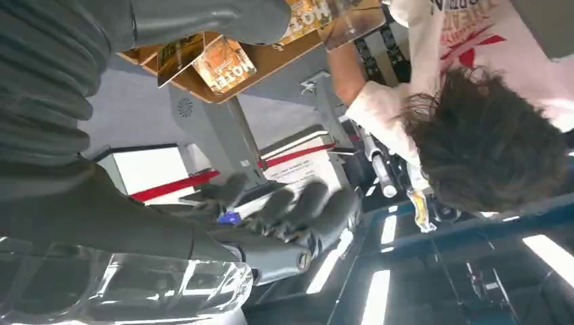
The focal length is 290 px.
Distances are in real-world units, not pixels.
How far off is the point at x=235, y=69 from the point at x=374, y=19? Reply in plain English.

roughly 13 cm

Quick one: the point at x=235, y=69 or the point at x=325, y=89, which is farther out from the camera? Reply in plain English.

The more distant is the point at x=325, y=89.

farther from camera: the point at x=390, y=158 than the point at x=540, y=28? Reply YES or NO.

YES

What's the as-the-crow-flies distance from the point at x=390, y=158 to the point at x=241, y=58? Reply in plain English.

Estimated: 193 cm.

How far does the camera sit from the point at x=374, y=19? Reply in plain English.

Roughly 25 cm from the viewpoint.

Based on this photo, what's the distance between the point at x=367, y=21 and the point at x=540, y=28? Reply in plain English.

roughly 13 cm

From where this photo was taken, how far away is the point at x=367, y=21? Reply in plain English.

Somewhere near 25 cm.

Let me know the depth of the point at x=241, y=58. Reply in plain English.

28 cm.

